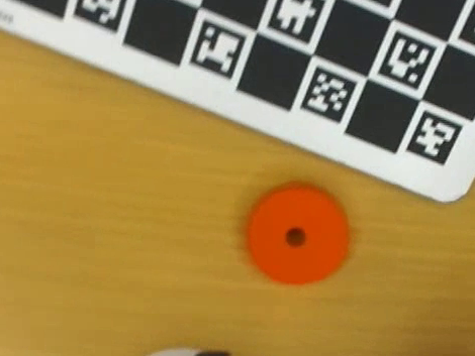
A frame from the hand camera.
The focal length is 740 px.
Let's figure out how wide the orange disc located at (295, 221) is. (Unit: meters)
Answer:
0.037 m
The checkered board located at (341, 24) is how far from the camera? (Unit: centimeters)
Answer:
24.3 cm
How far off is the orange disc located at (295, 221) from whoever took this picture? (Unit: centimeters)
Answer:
26.4 cm
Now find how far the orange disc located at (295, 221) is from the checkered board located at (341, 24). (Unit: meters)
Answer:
0.068 m
